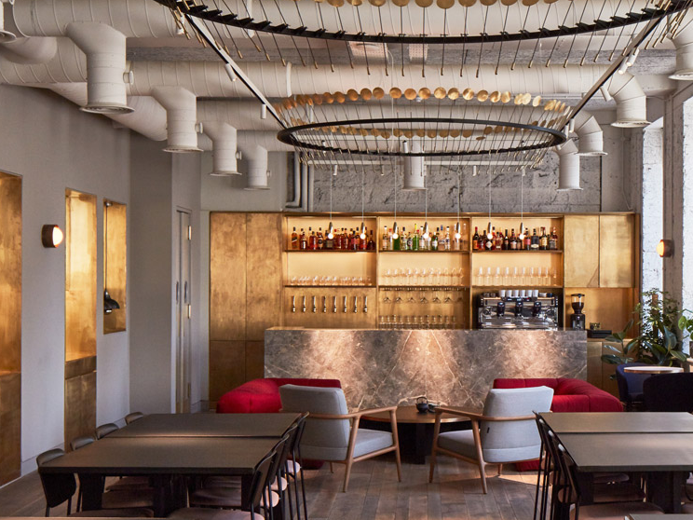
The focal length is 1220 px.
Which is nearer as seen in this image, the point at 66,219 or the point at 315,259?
the point at 66,219

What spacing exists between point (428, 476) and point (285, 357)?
2846 mm

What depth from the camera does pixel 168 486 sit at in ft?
21.2

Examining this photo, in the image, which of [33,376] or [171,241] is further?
[171,241]

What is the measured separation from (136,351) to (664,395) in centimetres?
681

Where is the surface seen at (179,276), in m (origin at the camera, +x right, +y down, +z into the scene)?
(-2.07, 0.18, 15.50)

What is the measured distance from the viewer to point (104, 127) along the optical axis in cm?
1393

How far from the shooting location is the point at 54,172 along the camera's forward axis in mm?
11925

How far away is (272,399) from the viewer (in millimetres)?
11888

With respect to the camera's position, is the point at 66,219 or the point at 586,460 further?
the point at 66,219

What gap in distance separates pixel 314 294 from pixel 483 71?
688 centimetres

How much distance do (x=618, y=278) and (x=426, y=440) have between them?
4977mm

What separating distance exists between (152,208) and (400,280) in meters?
3.51

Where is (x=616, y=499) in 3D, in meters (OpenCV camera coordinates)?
(1.46, 1.28, 6.65)

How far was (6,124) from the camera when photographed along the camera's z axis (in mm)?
10421

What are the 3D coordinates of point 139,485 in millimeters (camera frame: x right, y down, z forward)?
(-1167, 1265, 7207)

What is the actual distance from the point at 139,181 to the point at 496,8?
274 inches

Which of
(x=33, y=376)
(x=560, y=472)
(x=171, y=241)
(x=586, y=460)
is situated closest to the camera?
(x=586, y=460)

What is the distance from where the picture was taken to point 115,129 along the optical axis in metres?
14.5

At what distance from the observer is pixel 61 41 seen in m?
9.50

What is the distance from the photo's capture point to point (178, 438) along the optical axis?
23.0ft

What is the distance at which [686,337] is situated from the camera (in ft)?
44.3

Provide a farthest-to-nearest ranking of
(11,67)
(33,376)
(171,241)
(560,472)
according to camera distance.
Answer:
1. (171,241)
2. (33,376)
3. (11,67)
4. (560,472)
